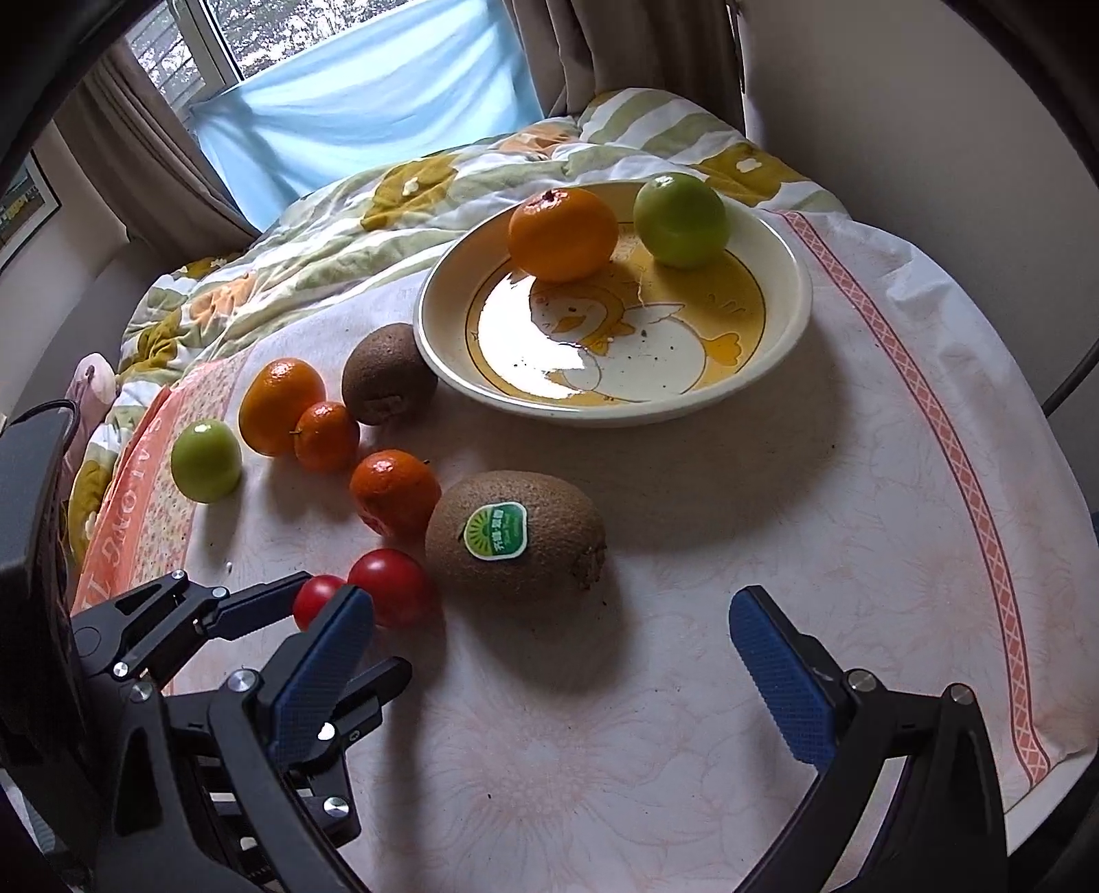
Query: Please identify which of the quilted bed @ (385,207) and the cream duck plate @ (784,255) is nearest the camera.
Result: the cream duck plate
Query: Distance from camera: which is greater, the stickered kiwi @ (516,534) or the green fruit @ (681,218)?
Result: the green fruit
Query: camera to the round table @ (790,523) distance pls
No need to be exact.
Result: ~14 cm
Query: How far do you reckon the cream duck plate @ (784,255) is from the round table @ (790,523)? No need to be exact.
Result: ~13 cm
